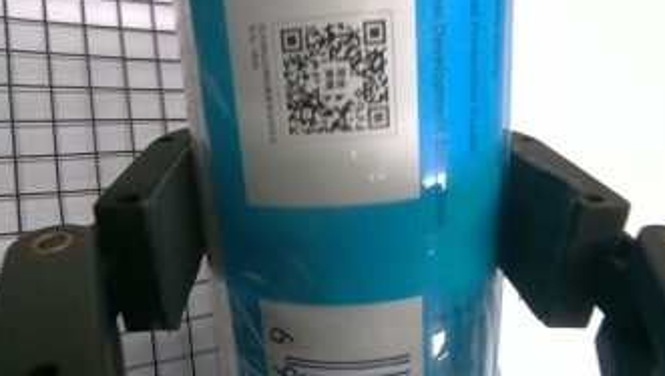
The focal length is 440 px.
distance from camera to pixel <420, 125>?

7.2 centimetres

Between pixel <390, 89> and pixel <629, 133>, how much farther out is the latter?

24.9 centimetres

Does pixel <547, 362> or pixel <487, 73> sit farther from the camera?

pixel <547, 362>

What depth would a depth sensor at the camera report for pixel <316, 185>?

7.2 centimetres

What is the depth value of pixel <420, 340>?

8.0 centimetres

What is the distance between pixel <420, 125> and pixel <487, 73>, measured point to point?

1.7 centimetres

